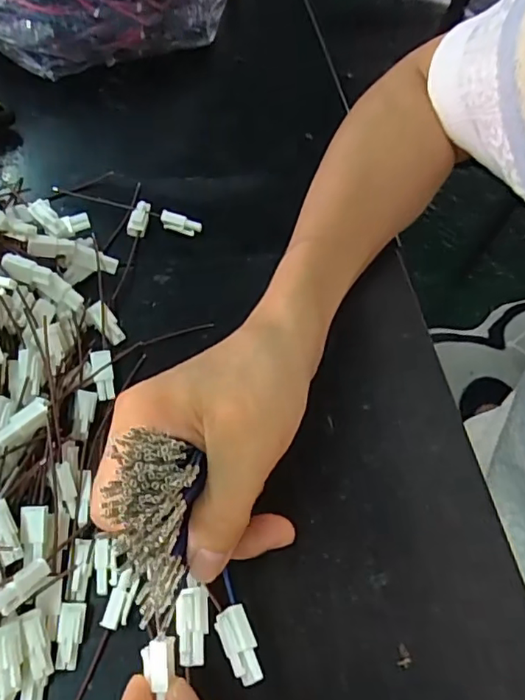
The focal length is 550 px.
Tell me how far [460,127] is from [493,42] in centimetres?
4.4

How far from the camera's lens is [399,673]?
24.5 centimetres

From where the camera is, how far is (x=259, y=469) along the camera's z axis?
205 millimetres

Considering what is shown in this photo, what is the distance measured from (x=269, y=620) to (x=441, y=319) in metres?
1.262

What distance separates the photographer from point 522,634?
0.262 meters

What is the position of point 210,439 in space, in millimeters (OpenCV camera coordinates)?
(-21, 33, 205)

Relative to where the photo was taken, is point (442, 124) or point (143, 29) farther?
point (143, 29)

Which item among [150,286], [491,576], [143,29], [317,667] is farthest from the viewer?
[143,29]

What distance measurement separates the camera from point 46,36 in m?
0.371

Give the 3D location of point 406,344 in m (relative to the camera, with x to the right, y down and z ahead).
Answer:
(0.078, -0.003, 0.330)

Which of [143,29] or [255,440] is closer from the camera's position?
[255,440]

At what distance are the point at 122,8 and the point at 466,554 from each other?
0.407 meters

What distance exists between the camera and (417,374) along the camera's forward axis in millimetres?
322

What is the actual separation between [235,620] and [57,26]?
390mm

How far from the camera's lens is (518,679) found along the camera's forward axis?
0.254m

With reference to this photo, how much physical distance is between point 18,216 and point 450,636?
0.301 meters

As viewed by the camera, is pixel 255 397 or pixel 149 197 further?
pixel 149 197

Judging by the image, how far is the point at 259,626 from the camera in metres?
0.244

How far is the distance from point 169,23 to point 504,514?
39.6cm

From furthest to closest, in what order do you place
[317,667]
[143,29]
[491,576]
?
[143,29] > [491,576] > [317,667]

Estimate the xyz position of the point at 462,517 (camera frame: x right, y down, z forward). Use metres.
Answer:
(0.093, 0.081, 0.284)

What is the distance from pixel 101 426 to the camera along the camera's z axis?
10.65 inches

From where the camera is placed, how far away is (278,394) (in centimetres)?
21.5
